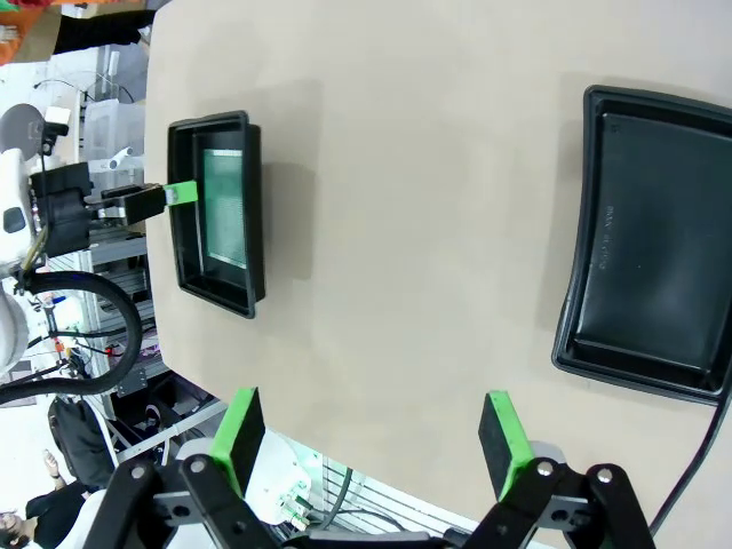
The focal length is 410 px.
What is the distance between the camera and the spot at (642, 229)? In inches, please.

9 in.

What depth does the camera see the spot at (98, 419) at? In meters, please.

1.36 m.

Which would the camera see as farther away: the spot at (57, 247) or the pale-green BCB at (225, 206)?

The pale-green BCB at (225, 206).

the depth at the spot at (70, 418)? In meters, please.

1.32 m.

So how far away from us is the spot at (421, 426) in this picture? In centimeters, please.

37 cm.

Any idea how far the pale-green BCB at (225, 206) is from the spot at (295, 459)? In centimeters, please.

50 cm.

